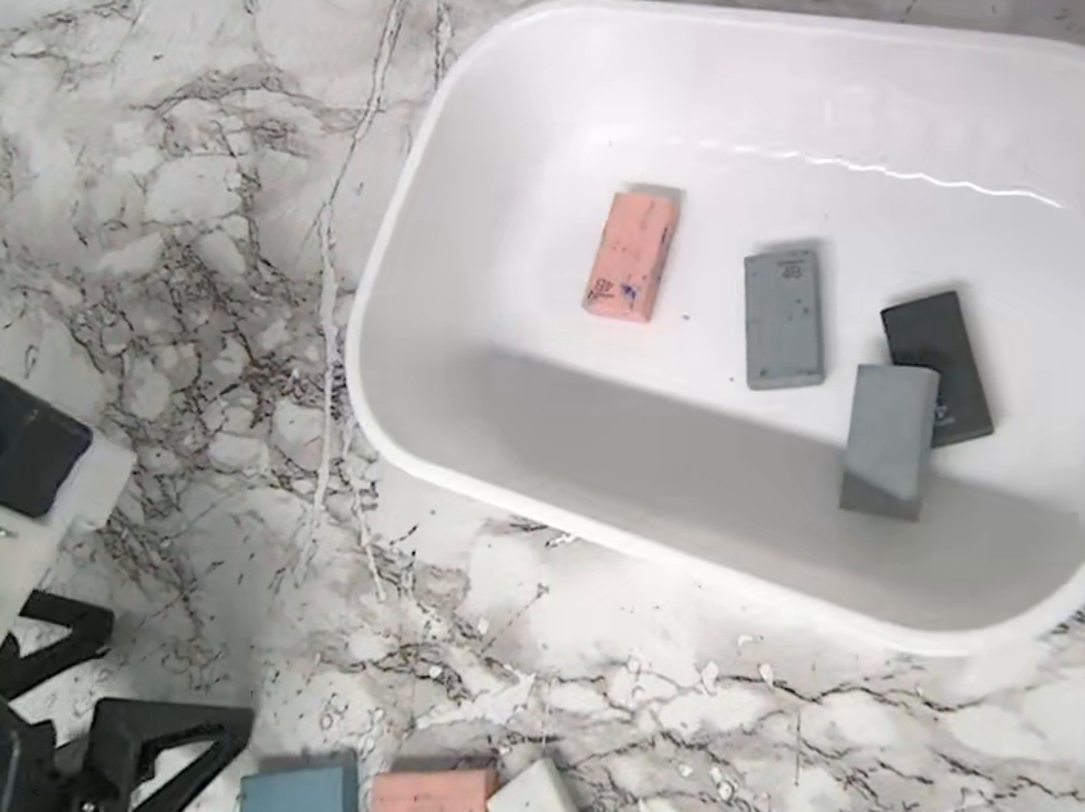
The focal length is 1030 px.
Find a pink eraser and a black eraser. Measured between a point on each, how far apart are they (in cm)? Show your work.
Pink eraser: pixel (638, 228), depth ≈ 38.7 cm
Black eraser: pixel (925, 331), depth ≈ 33.6 cm
Gap across the image ≈ 9.9 cm
Depth gap = 38.7 - 33.6 = 5.1 cm
Total distance = √(gap across the image² + depth gap²) = √(9.9² + 5.1²) = 11.1 cm
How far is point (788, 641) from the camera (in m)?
0.334
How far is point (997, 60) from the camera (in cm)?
30.0
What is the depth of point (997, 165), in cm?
33.9
